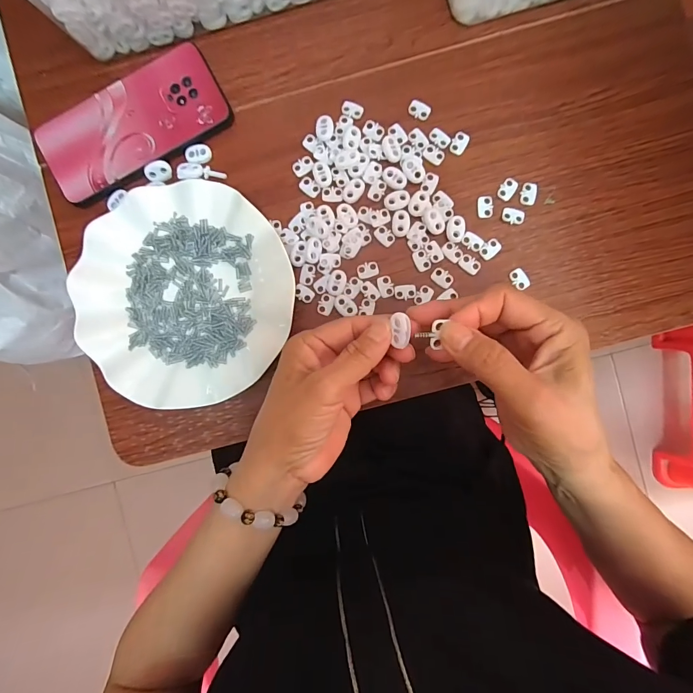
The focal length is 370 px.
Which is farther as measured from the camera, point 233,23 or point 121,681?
point 233,23

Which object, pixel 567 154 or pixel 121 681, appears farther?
pixel 567 154

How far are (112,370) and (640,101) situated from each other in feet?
1.68

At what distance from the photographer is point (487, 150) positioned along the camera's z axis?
324mm

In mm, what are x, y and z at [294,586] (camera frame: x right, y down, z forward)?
(-40, 186, 284)

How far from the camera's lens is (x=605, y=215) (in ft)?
1.06

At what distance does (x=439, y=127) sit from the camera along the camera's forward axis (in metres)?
0.32

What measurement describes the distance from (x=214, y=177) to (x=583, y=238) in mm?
333

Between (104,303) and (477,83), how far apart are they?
379mm

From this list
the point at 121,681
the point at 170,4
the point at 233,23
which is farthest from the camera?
the point at 233,23

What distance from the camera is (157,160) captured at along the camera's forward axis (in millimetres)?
322

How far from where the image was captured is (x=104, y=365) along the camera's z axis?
1.021 feet

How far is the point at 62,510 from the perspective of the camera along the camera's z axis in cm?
126.5

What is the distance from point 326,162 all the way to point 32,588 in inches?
64.99

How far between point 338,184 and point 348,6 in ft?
0.52

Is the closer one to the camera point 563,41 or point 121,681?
point 121,681

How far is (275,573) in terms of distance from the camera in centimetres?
28.4

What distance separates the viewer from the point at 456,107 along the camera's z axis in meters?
0.32

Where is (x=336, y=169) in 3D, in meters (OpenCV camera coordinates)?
(-0.009, -0.157, 0.325)

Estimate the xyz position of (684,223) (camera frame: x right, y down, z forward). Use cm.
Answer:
(29.1, -10.6, 31.6)

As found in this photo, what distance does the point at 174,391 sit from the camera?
0.31 m

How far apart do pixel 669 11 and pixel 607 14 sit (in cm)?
5.1

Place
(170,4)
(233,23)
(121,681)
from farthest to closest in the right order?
1. (233,23)
2. (170,4)
3. (121,681)
